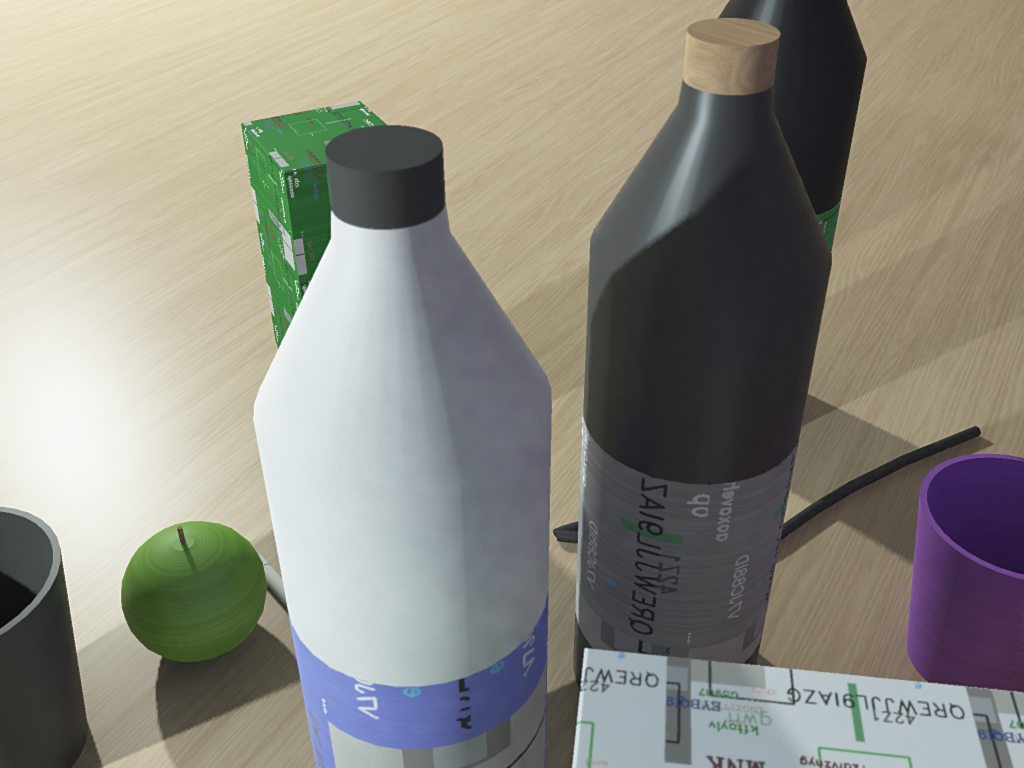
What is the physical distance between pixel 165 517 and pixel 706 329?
15.01 inches

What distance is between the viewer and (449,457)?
284 millimetres

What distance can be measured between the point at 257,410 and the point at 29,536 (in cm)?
21.7

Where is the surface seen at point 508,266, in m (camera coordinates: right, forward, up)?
(-0.003, 0.860, 0.094)

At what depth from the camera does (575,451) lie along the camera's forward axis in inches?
26.24

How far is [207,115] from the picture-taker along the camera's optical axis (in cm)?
113.2

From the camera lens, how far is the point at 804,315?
0.373 metres

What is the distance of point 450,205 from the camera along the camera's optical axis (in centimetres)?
95.2

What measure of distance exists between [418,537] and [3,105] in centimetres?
107.2

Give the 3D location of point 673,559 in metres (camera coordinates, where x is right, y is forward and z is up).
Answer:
(0.064, 0.427, -0.070)

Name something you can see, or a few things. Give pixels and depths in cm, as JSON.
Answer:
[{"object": "bottle", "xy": [409, 482], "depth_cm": 28.2}]

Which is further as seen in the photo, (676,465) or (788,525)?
(788,525)

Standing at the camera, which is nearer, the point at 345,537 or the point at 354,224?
the point at 354,224

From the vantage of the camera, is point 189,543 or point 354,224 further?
point 189,543

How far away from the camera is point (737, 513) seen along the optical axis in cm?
41.4

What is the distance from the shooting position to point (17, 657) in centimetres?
42.0

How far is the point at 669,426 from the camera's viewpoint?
391mm

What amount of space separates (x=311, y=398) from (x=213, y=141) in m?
0.863
